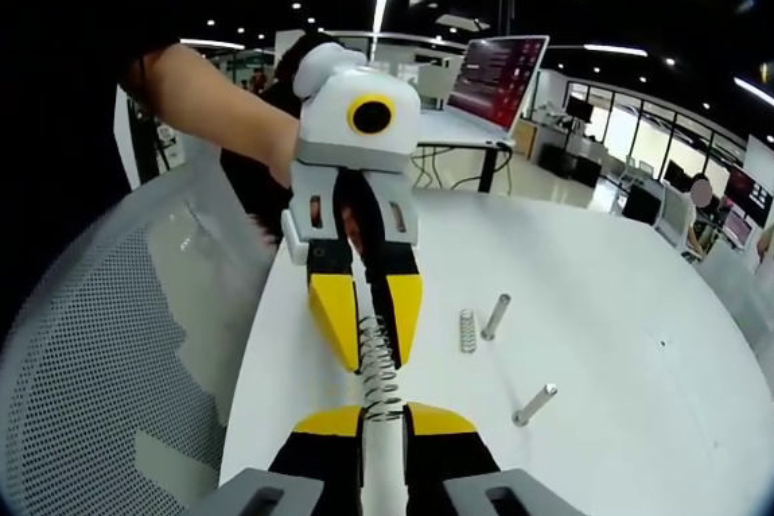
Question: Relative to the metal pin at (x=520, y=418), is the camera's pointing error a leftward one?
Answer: yes

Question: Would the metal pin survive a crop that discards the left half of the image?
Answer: yes

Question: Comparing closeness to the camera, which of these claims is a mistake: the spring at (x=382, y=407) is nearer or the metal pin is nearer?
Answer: the metal pin is nearer

